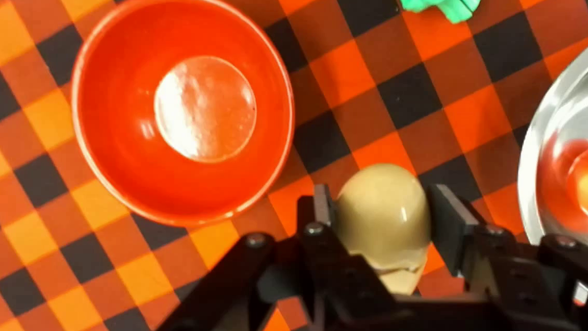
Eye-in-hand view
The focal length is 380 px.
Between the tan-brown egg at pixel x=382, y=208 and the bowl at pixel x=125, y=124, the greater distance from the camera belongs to the bowl.
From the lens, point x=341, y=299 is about 9.0 cm away.
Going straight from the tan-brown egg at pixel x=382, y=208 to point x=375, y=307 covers 7.0 cm.
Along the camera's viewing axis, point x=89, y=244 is 36.4 cm out.
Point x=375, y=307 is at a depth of 8.6 cm.
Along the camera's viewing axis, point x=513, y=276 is 9.5 cm out.
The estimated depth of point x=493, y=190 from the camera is 30.6 cm.
